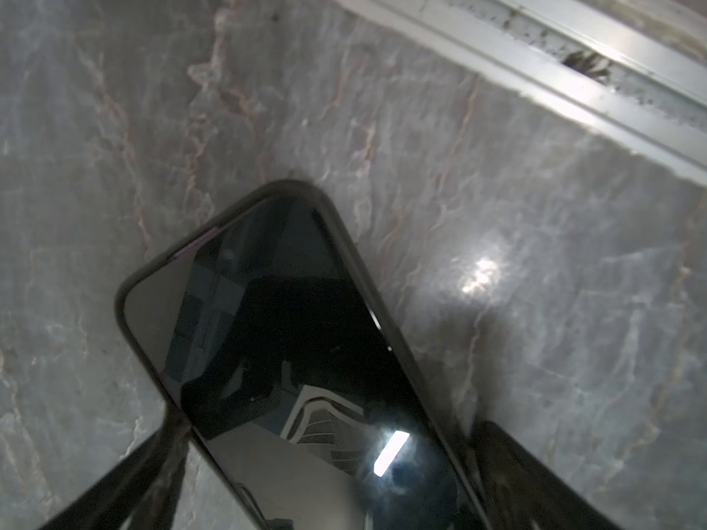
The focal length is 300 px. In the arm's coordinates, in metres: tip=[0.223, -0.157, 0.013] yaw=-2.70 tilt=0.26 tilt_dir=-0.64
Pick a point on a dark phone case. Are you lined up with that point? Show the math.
Dark phone case: pixel (294, 343)
Where the gripper would land: (329, 434)
Offset right in the picture: about -0.011 m
Offset up in the picture: about 0.028 m
Picture right, in the arm's axes = (cos(yaw), sin(yaw)) = (cos(-2.70), sin(-2.70)) = (-0.904, -0.427)
Picture up, in the arm's axes = (-sin(yaw), cos(yaw)) = (0.427, -0.904)
Move = offset right * picture right + offset up * picture up = -0.011 * (-0.904, -0.427) + 0.028 * (0.427, -0.904) = (0.022, -0.021) m
Goal = tip + move = (0.223, -0.157) + (0.022, -0.021) = (0.245, -0.178) m
Length of the move = sqrt(0.022^2 + (-0.021)^2) = 0.030 m
Lined up (within 0.02 m)? 0.030 >= 0.02, so no
